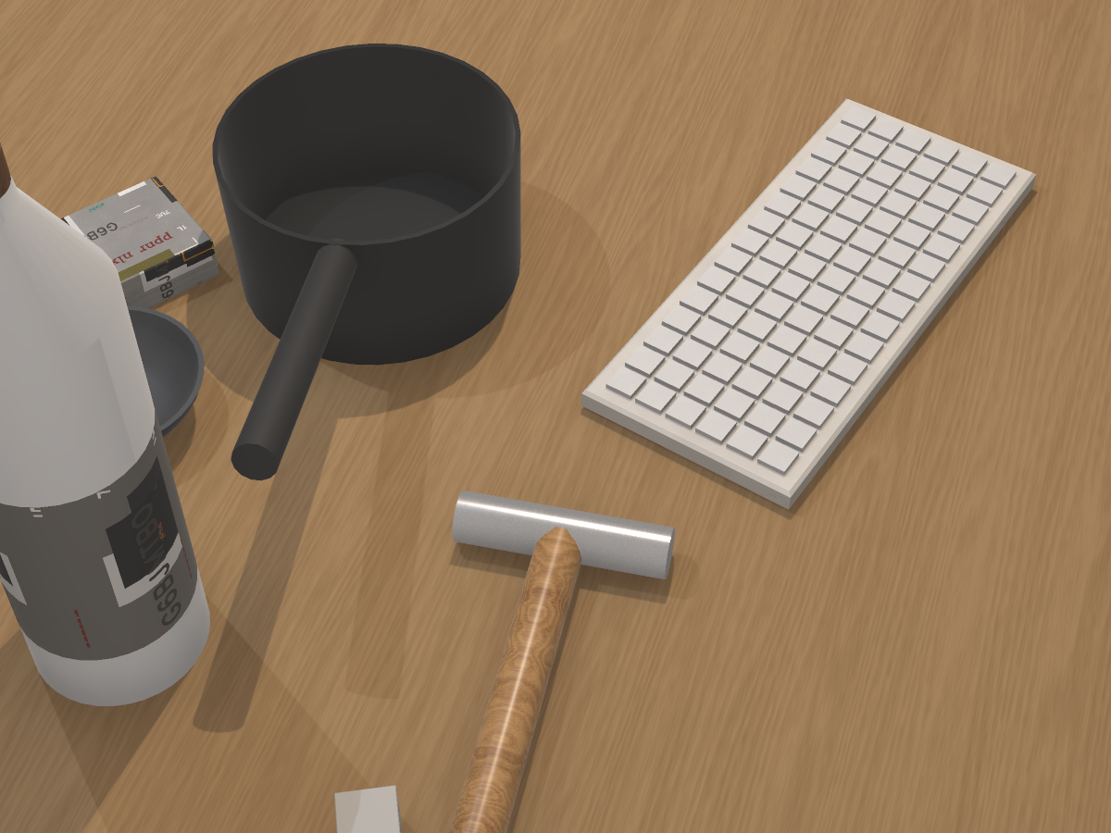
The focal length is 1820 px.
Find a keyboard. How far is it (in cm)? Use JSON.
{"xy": [809, 301], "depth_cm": 102.6}
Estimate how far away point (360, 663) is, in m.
0.89
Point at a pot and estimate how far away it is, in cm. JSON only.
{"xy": [361, 181], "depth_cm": 111.6}
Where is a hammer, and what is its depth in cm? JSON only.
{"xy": [536, 627], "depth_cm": 87.2}
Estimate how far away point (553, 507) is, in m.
0.92
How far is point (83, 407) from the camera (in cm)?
72.8
